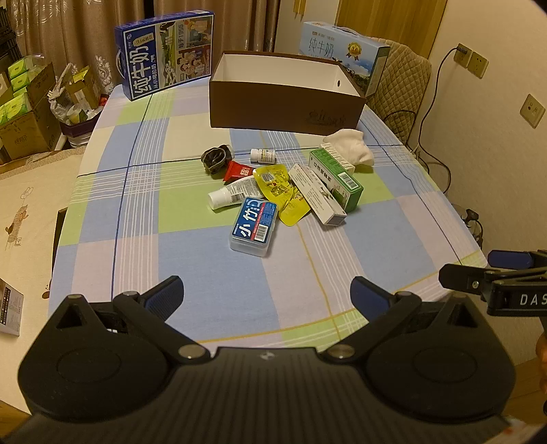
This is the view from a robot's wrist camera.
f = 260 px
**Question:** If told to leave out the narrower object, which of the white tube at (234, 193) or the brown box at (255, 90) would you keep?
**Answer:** The brown box.

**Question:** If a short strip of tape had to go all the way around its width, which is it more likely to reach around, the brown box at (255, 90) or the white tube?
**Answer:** The white tube.

